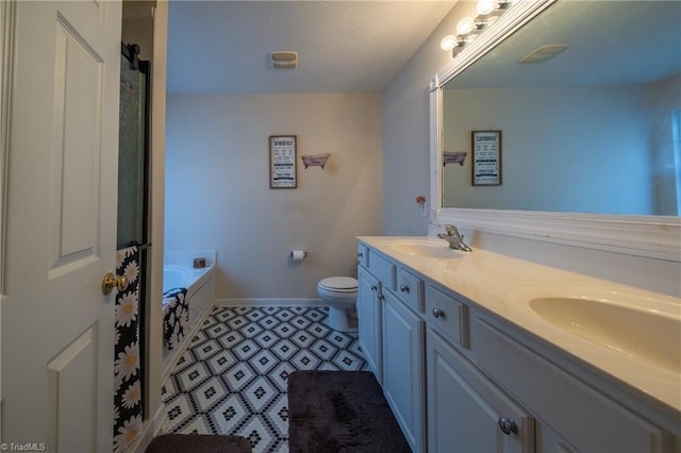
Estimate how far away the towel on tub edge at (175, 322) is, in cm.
171.1
